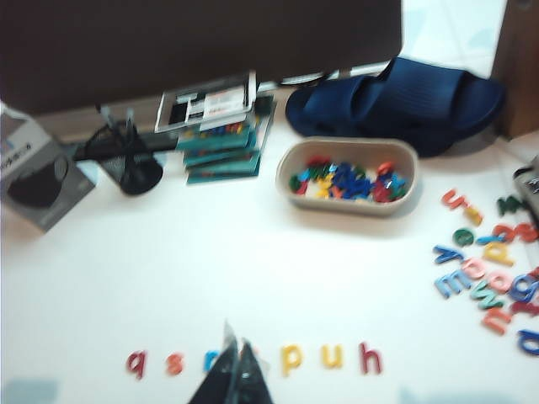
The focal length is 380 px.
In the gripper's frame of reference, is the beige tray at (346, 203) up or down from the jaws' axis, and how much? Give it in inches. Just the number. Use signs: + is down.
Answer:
7.0
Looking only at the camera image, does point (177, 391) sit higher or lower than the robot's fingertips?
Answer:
lower
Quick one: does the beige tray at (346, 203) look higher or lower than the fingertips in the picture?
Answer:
higher
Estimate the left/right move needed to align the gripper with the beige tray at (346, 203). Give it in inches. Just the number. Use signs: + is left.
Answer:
-3.7
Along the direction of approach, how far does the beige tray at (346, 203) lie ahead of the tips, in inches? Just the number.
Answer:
14.1
